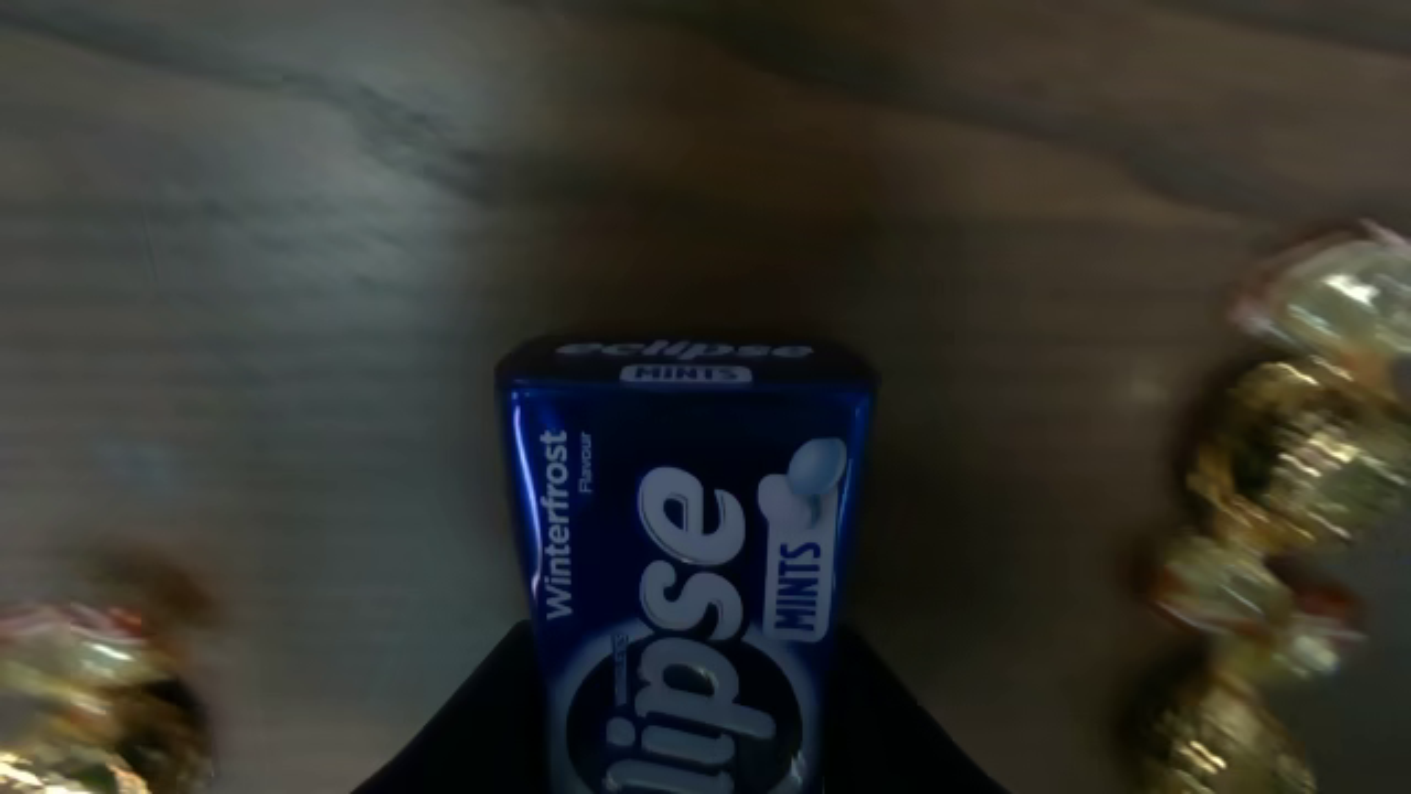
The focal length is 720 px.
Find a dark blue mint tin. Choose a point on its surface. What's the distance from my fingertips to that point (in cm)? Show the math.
Where the fingertips would meet: pixel (704, 626), depth ≈ 9.9 cm
Dark blue mint tin: pixel (684, 440), depth ≈ 7.0 cm
Forward = object depth − fingertip depth = 7.0 − 9.9 = -2.9 cm
Right of the fingertips ≈ -0.2 cm
Down from the fingertips ≈ -2.7 cm
Distance = √(forward² + right² + down²) = √((-2.9)² + (-0.2)² + (-2.7)²) = 4.0 cm
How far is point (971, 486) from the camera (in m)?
0.10
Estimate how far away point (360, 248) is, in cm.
8.9
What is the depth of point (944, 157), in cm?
8.9
